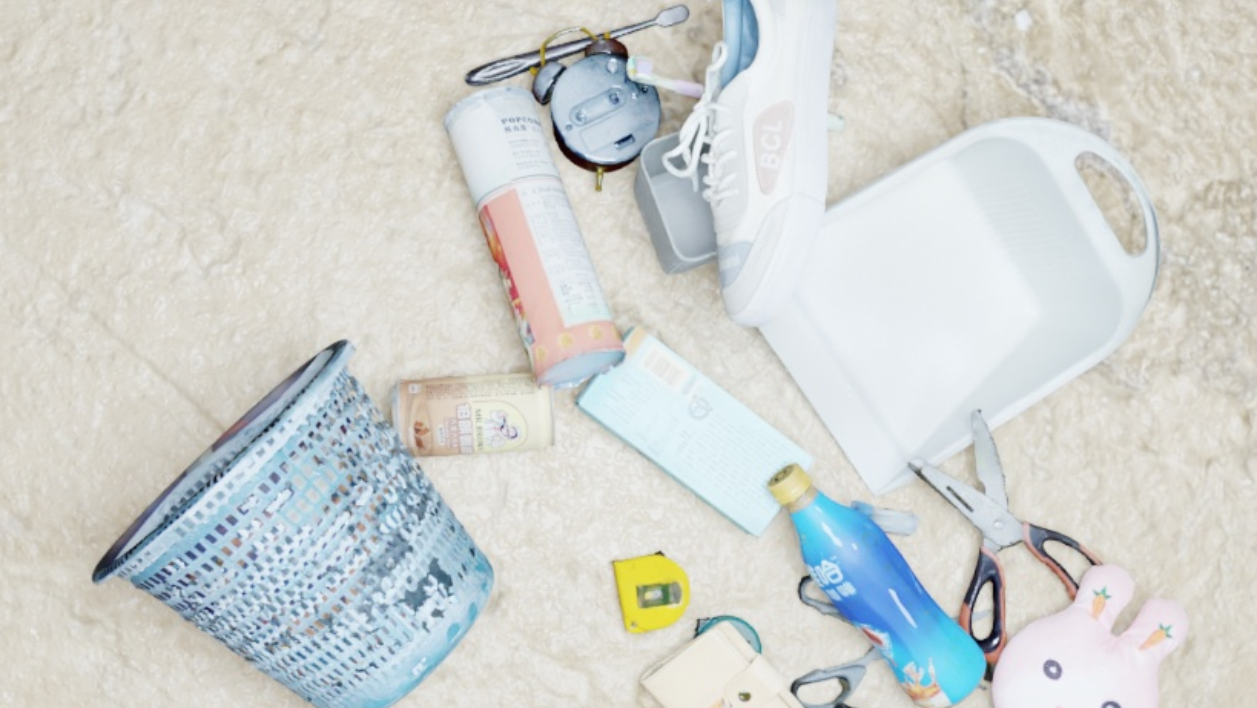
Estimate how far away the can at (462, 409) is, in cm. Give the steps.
Edges: (392, 419), (551, 410)
Actual span across the view ≈ 11.8 cm
Apparent span = sqrt((551 - 392)^2 + (419 - 410)^2) = 159 px
Focal length ≈ 1410 px
Distance from the camera = focal length * actual span / apparent span = 1410 * 11.8 / 159 = 104.6 cm
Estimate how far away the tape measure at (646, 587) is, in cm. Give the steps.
Edges: (645, 554), (660, 629)
Actual span across the view ≈ 5.8 cm
Apparent span = sqrt((660 - 645)^2 + (629 - 554)^2) = 76 px
Distance from the camera = focal length * actual span / apparent span = 1410 * 5.8 / 76 = 107.6 cm
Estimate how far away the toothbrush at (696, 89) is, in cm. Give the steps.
Edges: (625, 66), (843, 130)
Actual span across the view ≈ 17.3 cm
Apparent span = sqrt((843 - 625)^2 + (130 - 66)^2) = 227 px
Distance from the camera = focal length * actual span / apparent span = 1410 * 17.3 / 227 = 107.5 cm
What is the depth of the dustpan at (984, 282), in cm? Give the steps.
Edges: (799, 389), (1141, 183)
Actual span across the view ≈ 29.5 cm
Apparent span = sqrt((1141 - 799)^2 + (389 - 183)^2) = 399 px
Distance from the camera = focal length * actual span / apparent span = 1410 * 29.5 / 399 = 104.2 cm
